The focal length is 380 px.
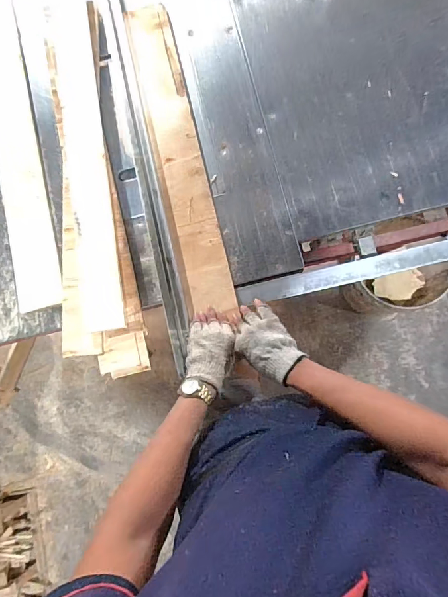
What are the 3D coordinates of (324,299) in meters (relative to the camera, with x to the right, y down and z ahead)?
(0.367, 0.004, 1.370)

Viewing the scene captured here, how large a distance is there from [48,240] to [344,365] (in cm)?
103.9

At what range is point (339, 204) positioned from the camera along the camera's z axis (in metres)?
0.731

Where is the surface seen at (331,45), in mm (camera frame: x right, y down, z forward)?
(225, -532, 788)

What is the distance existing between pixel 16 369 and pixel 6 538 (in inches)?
20.89

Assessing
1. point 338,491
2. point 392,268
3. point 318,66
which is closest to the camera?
point 338,491

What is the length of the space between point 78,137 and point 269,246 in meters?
0.438

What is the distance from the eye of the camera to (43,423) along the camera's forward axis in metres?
1.387

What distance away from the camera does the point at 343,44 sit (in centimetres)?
78.6

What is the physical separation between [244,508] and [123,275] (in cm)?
48.9

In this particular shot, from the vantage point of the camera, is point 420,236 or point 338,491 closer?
point 338,491

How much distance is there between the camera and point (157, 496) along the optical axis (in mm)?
448

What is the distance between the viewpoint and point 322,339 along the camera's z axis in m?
1.361

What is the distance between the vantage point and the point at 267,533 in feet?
0.968

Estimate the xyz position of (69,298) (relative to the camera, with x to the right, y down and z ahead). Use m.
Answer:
(-0.298, 0.001, 0.723)

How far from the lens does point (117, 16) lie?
2.583 ft

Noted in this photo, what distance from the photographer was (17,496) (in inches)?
52.80

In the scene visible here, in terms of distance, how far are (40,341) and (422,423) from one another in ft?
4.410

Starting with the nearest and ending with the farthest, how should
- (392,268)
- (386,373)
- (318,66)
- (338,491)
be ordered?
(338,491)
(392,268)
(318,66)
(386,373)

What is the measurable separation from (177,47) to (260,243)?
0.464 metres

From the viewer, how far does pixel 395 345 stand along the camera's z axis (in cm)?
131.3

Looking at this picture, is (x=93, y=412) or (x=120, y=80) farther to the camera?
(x=93, y=412)
